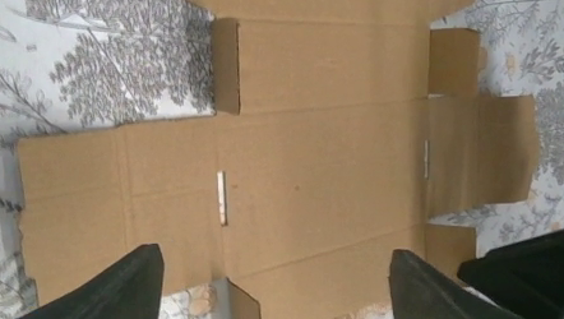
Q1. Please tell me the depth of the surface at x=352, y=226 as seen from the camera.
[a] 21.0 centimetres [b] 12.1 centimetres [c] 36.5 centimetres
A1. [c]

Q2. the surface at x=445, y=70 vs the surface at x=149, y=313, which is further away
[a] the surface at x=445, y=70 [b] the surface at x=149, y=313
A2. [a]

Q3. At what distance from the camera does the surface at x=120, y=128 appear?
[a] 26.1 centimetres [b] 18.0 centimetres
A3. [a]

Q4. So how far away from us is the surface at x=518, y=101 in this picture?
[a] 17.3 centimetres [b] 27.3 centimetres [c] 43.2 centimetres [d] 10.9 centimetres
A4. [c]

